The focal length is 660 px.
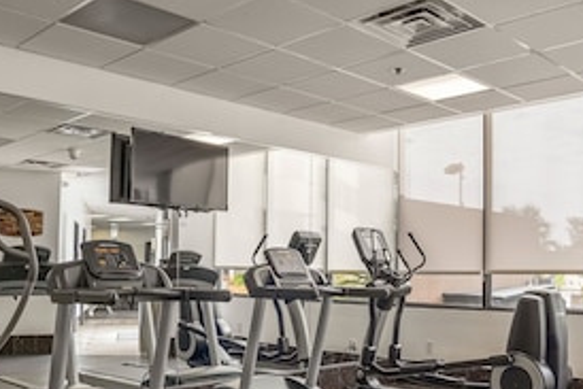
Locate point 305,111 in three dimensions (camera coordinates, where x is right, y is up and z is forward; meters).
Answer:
(0.16, 0.86, 7.24)

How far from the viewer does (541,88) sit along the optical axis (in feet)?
20.5

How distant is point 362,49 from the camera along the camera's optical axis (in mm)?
5369

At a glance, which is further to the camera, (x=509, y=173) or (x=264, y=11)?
(x=509, y=173)

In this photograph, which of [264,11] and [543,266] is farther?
[543,266]

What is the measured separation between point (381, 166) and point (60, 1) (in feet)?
15.8

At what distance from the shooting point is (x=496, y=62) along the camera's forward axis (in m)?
5.58

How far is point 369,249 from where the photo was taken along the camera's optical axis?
6.05 metres

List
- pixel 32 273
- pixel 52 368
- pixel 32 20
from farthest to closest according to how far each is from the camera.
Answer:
pixel 32 20 > pixel 52 368 > pixel 32 273

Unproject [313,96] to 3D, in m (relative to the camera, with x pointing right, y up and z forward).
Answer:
(0.23, 0.93, 6.67)

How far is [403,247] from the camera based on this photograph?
828 cm

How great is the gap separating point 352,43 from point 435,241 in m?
3.44

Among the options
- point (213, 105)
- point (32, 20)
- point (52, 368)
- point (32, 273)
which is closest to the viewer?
point (32, 273)

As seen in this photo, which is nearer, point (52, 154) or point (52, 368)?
point (52, 368)

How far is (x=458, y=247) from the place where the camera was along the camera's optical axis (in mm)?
7637

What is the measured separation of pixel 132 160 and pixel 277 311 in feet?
8.53

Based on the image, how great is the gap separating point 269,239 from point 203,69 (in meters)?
1.96

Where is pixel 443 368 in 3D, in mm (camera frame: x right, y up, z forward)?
(1486, -1703, 6204)

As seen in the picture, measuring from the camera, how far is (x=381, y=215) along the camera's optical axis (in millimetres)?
8360

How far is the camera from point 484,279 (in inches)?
288

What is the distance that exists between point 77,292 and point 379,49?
2.98 meters

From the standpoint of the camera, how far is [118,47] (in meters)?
5.35

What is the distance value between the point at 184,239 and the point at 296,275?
5.17 ft
